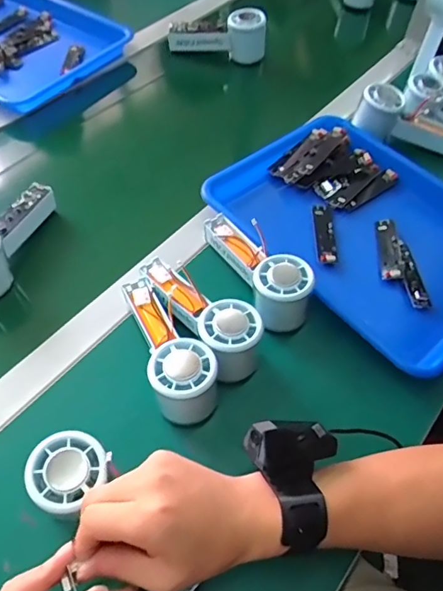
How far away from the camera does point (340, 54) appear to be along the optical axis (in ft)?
3.25

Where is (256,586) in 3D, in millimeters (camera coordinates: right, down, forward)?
(26, 218, 356)

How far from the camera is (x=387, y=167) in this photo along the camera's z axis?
0.61m

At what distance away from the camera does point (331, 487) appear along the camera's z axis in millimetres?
353

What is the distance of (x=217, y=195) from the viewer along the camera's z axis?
572mm

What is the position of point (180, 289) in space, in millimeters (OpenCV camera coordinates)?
(-40, -5, 476)

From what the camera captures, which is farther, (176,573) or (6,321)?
(6,321)

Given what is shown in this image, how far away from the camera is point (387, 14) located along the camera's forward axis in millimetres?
988

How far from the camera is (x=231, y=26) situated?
0.76m

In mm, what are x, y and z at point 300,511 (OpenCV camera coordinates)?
(55, 149, 331)

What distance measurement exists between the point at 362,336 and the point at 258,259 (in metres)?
0.13

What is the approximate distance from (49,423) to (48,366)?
0.167ft

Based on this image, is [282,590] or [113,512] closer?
[113,512]

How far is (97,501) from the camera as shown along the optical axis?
31.2cm

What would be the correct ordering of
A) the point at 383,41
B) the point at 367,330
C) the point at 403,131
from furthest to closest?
the point at 383,41
the point at 403,131
the point at 367,330

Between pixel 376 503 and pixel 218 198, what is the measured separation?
0.36 meters

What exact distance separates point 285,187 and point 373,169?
0.11m

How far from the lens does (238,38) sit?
30.67 inches

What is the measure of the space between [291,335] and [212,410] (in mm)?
119

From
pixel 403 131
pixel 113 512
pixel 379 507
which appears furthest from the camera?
pixel 403 131

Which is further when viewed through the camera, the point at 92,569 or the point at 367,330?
the point at 367,330

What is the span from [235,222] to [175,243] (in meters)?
0.08

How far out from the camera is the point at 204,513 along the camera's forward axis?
1.021 ft
